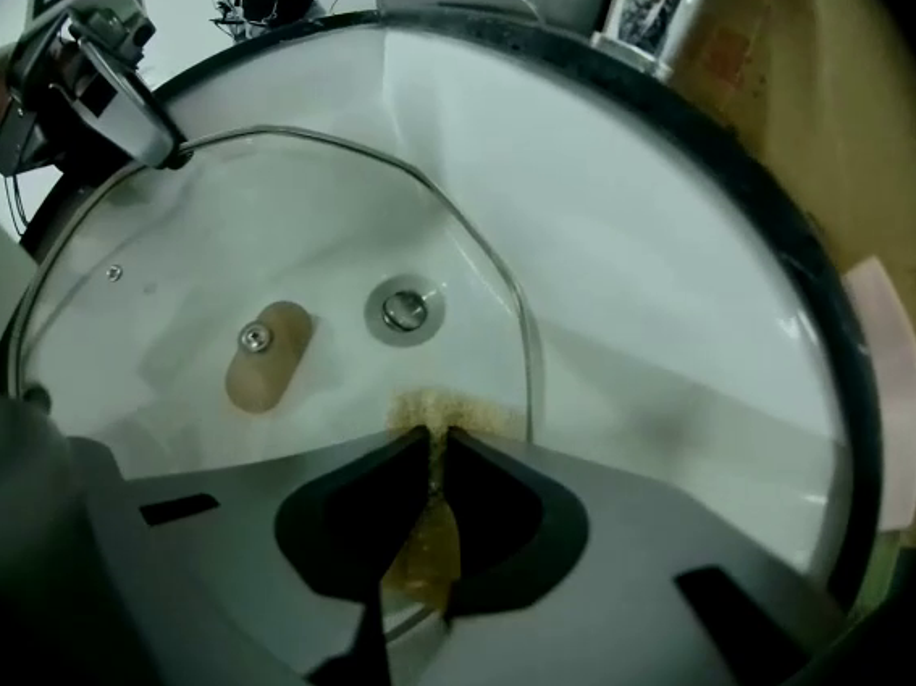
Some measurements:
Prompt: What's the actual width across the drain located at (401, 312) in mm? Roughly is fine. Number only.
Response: 60

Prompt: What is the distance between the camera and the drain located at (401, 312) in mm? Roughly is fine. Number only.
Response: 179

